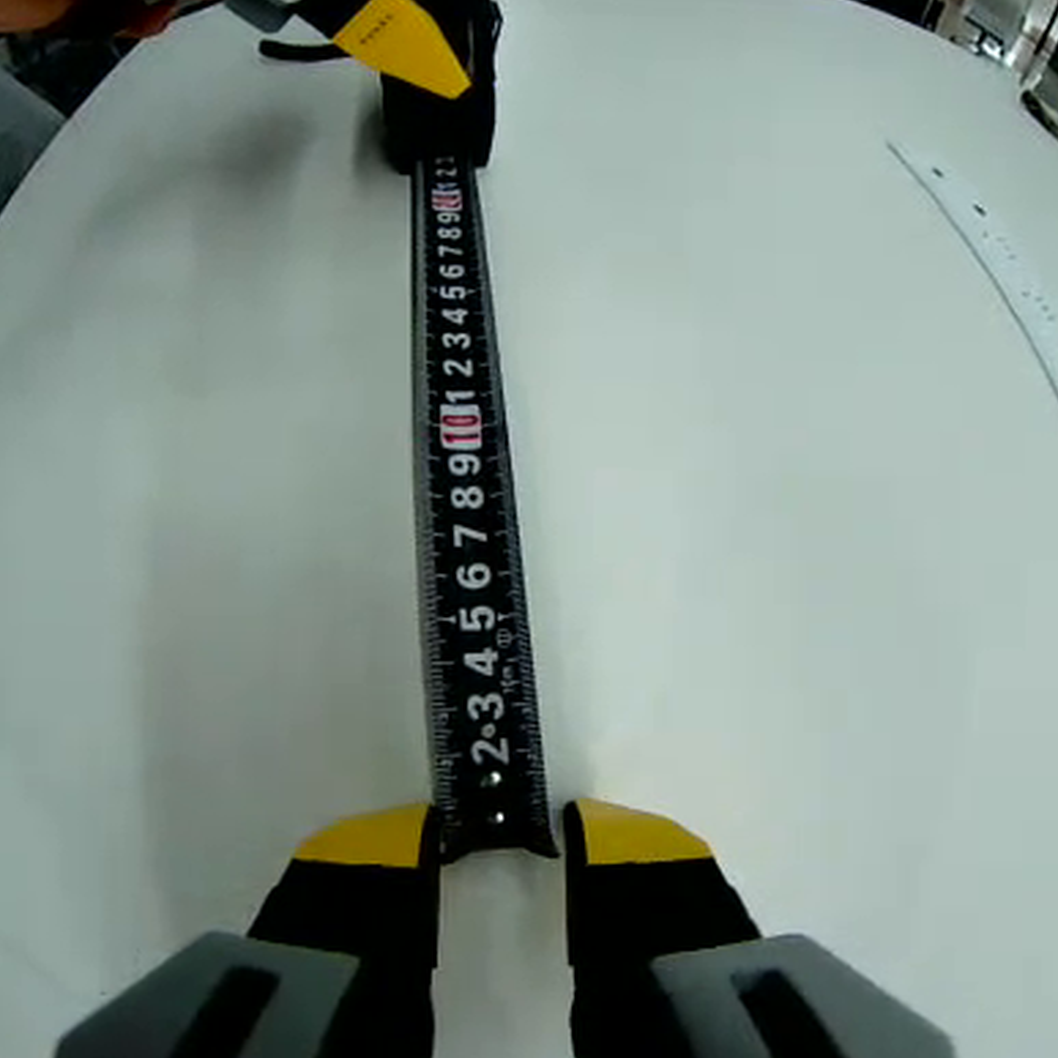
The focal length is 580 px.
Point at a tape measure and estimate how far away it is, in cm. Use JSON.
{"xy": [487, 772], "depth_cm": 11.6}
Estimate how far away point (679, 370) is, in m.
0.167
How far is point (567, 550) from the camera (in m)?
0.148
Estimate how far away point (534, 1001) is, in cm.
10.9
